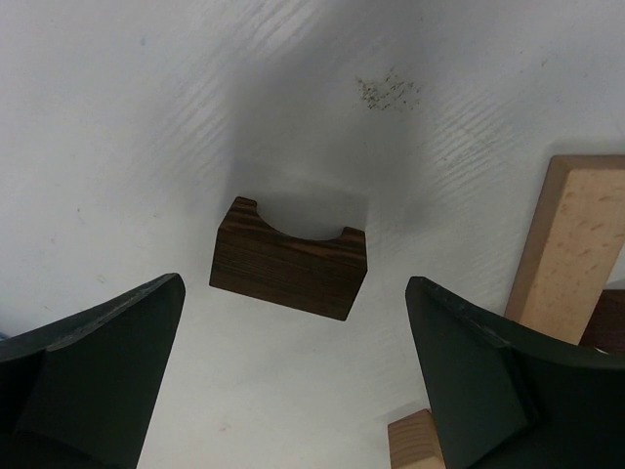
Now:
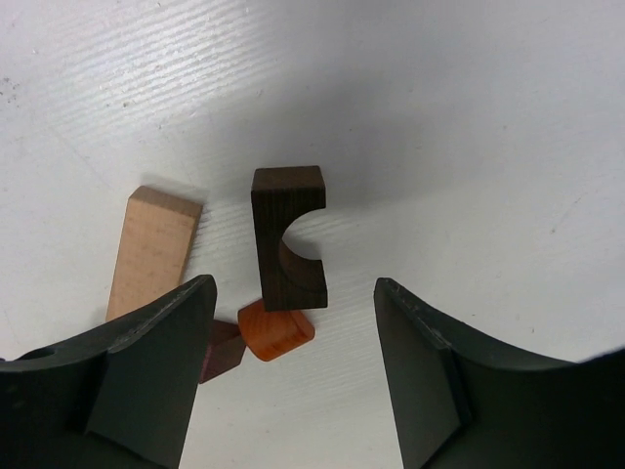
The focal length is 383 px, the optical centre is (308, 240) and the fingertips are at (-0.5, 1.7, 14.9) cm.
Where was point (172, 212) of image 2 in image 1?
[621, 171]
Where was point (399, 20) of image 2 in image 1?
out of view
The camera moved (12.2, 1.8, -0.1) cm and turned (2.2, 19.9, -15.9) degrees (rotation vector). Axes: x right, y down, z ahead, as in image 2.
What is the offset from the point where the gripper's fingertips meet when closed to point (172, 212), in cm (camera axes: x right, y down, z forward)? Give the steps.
Match in image 1: (621, 171)
Lens distortion: small
Corrected for the turn = (621, 171) rotated by (-2.2, -19.9, 15.9) degrees = (447, 253)
Disparity in x = 447 - 172 = 275 px
Pixels from centre = 447 - 308 = 139 px
Depth = (focal length * move right - pixels from centre * move ahead) / disparity = (383 * 12.2 - 139 * (-0.1)) / 275 = (4672.6 - (-13.9)) / 275 = 4686.5 / 275 = 17.0 cm
Right of the camera = (x - centre x) * depth / focal length = (172 - 308) * 17.0 / 383 = -6.0 cm
Down from the camera = (y - centre y) * depth / focal length = (212 - 240) * 17.0 / 383 = -1.2 cm
Offset = (right, down, depth) - fingertips = (-6.0, -1.2, 17.0) - (-0.5, 1.7, 14.9) = (-5.5, -2.9, 2.1) cm
Would closing now pinch that exact spot? no
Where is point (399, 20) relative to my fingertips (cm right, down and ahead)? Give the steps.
Match in image 1: out of view, so can't triangulate
Estimated depth ~ 15.0 cm
Right of the camera = (x - centre x) * depth / focal length = (399 - 308) * 15.0 / 383 = 3.6 cm
Down from the camera = (y - centre y) * depth / focal length = (20 - 240) * 15.0 / 383 = -8.6 cm
Offset = (right, down, depth) - fingertips = (3.6, -8.6, 15.0) - (-0.5, 1.7, 14.9) = (4.1, -10.3, 0.1) cm
Would closing now pinch that exact spot? no
